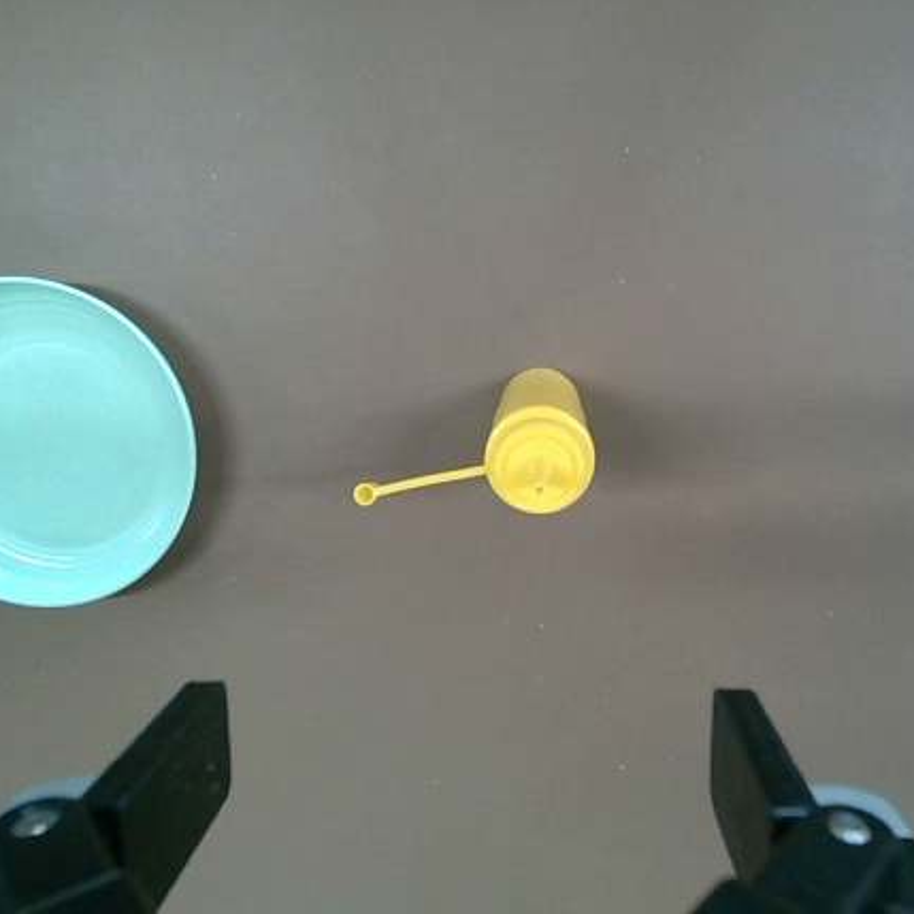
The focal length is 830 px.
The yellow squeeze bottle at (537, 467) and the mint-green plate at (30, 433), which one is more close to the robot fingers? yellow squeeze bottle
